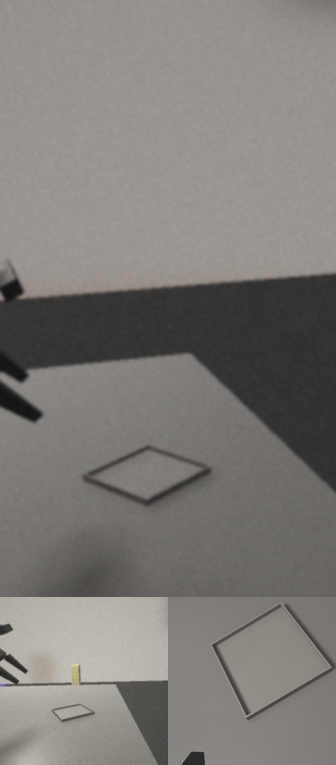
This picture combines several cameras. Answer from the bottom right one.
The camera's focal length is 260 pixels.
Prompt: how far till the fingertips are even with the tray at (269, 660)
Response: 227 millimeters.

